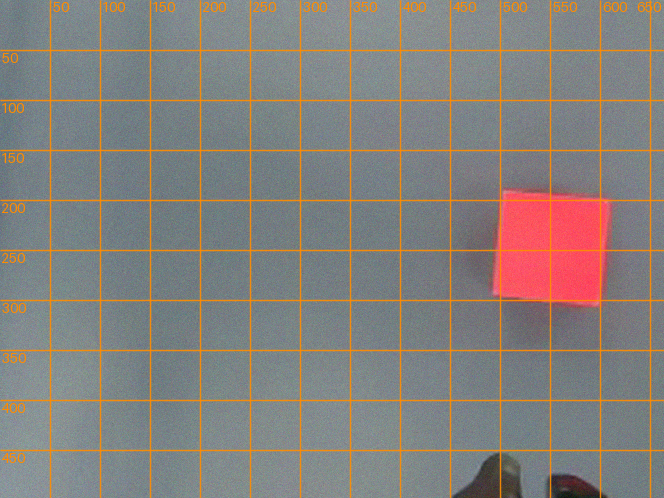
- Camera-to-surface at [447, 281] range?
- 19.0 cm
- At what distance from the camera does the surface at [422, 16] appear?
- 19.8 cm
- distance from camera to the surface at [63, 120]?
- 22.9 cm
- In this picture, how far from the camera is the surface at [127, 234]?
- 22.0 cm
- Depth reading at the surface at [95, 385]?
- 22.0 cm
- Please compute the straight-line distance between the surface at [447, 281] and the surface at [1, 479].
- 16.9 cm
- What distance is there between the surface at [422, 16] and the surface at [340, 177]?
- 5.7 cm
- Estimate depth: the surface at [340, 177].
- 20.1 cm
